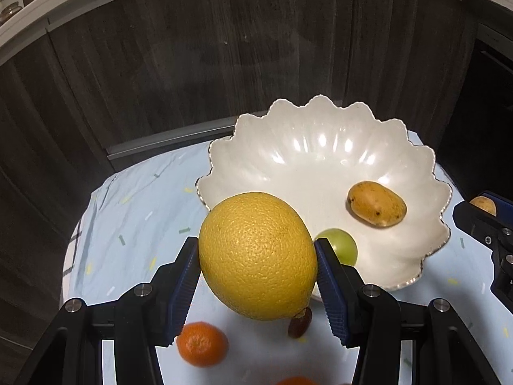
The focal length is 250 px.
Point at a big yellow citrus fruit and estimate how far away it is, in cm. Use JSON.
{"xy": [256, 247], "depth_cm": 9.1}
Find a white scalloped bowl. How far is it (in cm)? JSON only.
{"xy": [305, 155], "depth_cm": 34.9}
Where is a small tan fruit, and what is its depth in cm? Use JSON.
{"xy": [380, 206], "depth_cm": 25.0}
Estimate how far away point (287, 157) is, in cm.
34.7
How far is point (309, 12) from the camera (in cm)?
38.5
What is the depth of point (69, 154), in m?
0.485
